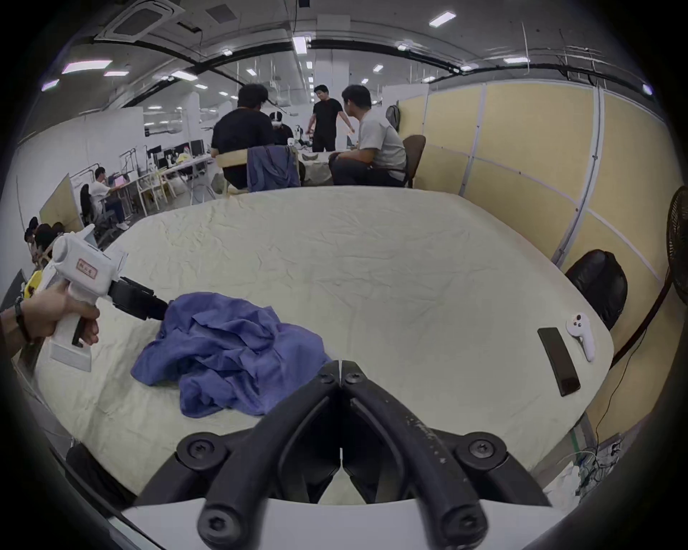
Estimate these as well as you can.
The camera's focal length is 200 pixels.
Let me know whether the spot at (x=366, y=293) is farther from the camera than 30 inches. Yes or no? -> no
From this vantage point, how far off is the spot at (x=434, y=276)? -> 0.423 metres
